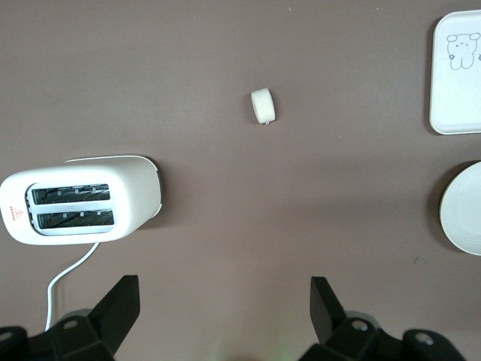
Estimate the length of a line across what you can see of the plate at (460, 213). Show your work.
Real span ≈ 15.6 cm
Opposite edges: (460, 173), (460, 248)
Apparent span = 248 - 173 = 75 px
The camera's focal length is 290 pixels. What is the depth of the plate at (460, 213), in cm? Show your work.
Distance from the camera = focal length * real span / apparent span = 290 * 15.6 / 75 = 60.3 cm
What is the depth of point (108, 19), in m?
0.565
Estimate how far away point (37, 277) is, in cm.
66.3
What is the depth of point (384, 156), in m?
0.590
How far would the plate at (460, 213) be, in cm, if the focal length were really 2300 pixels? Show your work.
Distance from the camera = focal length * real span / apparent span = 2300 * 15.6 / 75 = 478.4 cm
